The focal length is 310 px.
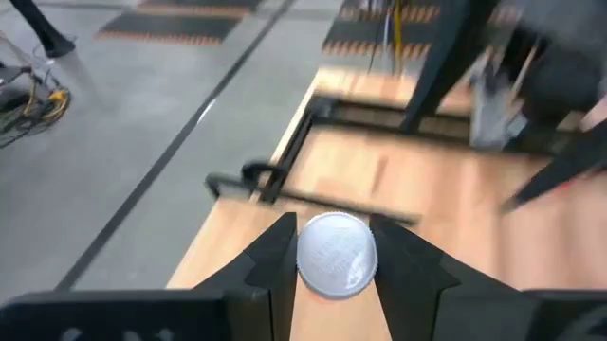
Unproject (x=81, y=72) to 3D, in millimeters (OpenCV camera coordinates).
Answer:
(-1865, -837, 2517)

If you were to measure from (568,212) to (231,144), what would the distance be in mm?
1603

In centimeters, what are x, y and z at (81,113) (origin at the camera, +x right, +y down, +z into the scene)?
(-160.6, -43.0, 216.8)

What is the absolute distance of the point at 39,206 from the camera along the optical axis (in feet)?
5.473

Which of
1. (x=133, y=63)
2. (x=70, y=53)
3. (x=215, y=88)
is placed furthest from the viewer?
(x=70, y=53)

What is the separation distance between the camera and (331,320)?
0.241 meters

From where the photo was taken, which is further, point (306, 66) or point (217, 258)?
point (306, 66)

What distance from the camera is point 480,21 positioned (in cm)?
15.8

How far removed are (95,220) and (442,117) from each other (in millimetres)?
1714

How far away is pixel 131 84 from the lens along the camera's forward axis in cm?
232.1

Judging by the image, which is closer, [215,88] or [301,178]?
[301,178]

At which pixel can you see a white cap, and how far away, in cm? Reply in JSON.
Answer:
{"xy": [338, 255], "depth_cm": 9.2}

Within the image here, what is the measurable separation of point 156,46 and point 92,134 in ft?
3.468

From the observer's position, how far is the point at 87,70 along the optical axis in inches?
99.48

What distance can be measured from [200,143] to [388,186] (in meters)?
1.557

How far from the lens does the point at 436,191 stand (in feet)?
1.541

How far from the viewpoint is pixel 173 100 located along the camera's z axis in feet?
6.996

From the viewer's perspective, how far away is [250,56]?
7.751 ft
